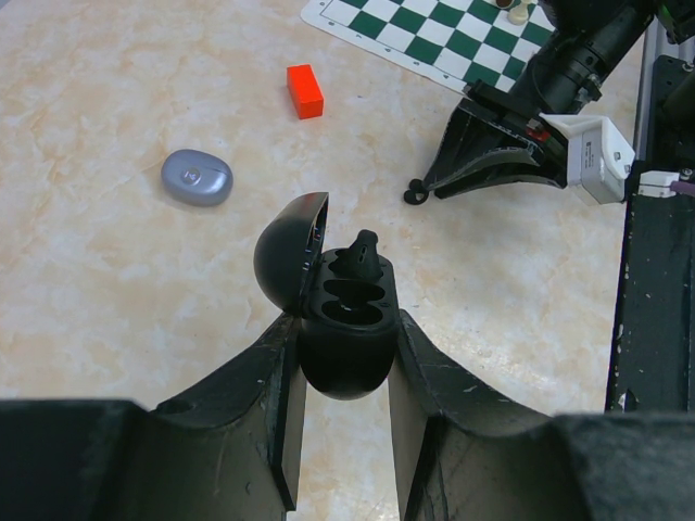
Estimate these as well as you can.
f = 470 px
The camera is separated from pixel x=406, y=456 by 9.3 centimetres.
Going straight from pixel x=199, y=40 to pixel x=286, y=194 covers 22.3 centimetres.
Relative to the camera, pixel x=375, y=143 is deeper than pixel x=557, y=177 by 11.0 centimetres.
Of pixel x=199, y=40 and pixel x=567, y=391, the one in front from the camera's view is pixel x=567, y=391.
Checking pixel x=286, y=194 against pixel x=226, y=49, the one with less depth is pixel x=286, y=194.
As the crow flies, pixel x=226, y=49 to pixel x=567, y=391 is 48.5 centimetres.
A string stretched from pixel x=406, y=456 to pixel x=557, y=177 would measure 33.8 centimetres.
